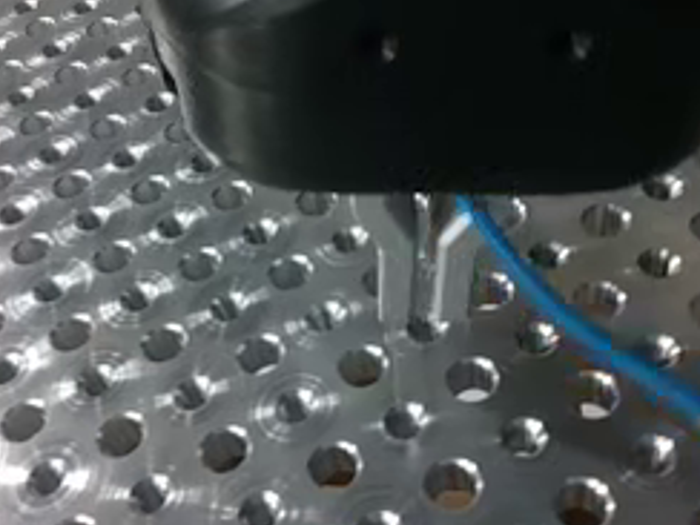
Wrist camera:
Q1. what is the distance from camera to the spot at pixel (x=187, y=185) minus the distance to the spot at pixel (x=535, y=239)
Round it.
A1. The range offset of the spot at pixel (x=187, y=185) beyond the spot at pixel (x=535, y=239) is 3 centimetres.

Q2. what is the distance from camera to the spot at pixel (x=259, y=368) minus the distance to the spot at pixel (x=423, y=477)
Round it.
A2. The range offset of the spot at pixel (x=259, y=368) beyond the spot at pixel (x=423, y=477) is 2 centimetres.

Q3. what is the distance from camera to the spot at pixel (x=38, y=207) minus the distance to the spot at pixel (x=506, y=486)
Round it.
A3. The range offset of the spot at pixel (x=38, y=207) beyond the spot at pixel (x=506, y=486) is 6 centimetres.

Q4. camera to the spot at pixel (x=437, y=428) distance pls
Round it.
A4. The spot at pixel (x=437, y=428) is at a depth of 15 centimetres.

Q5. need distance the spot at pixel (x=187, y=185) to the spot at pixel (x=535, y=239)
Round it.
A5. Taking depth into account, the spot at pixel (x=187, y=185) and the spot at pixel (x=535, y=239) are 8 centimetres apart.

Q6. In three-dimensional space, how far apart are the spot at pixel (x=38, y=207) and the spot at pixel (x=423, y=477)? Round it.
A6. Taking depth into account, the spot at pixel (x=38, y=207) and the spot at pixel (x=423, y=477) are 11 centimetres apart.

